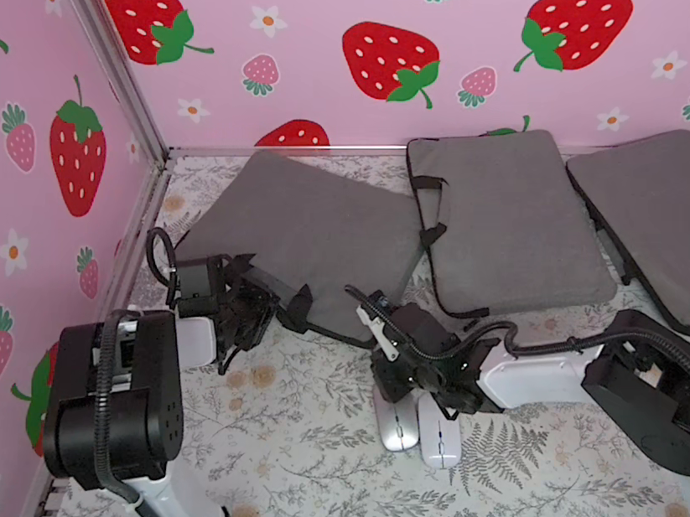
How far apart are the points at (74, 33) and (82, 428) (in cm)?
75.7
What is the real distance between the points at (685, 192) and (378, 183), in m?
0.577
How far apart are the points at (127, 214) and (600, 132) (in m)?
0.950
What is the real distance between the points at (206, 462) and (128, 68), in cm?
69.2
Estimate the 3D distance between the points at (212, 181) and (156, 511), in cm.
74.2
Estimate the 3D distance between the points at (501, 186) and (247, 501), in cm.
65.7
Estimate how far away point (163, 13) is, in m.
1.042
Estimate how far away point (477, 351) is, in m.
0.748
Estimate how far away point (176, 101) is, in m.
1.179
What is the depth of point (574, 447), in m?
0.868
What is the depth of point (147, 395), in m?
0.500
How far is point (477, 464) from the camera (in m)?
0.854
